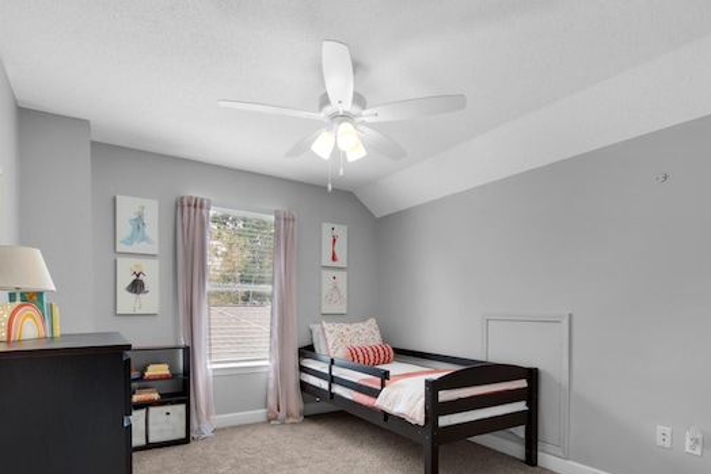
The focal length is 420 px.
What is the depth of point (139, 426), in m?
3.205
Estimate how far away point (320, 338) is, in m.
4.160
